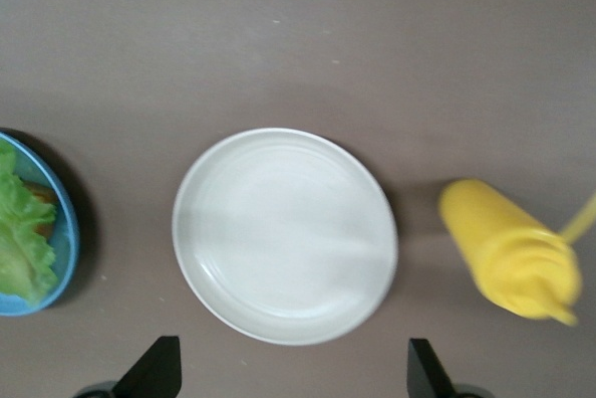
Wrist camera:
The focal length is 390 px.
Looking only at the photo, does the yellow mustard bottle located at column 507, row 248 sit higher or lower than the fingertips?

higher

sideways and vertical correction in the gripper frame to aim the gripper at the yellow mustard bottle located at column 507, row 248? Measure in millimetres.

right by 103 millimetres; up by 35 millimetres

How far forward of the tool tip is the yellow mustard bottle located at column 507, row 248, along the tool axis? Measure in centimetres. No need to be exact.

3 centimetres

